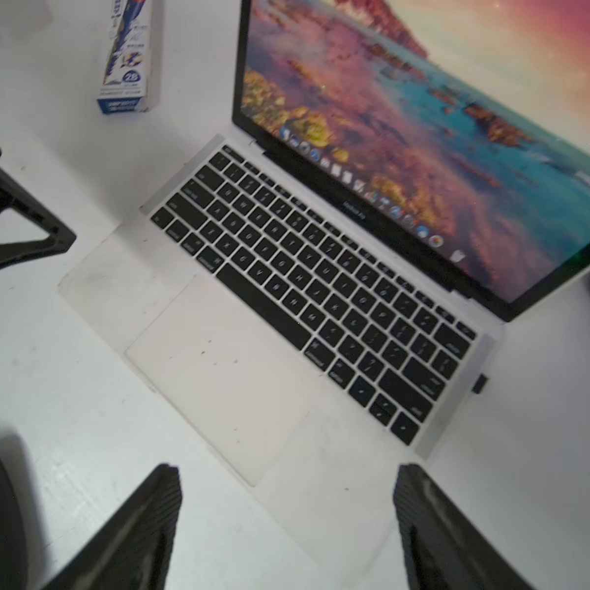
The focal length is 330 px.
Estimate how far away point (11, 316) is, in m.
0.28
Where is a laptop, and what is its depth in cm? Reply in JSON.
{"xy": [418, 181], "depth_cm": 24.5}
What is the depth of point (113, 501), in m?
0.23
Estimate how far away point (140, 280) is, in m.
0.28
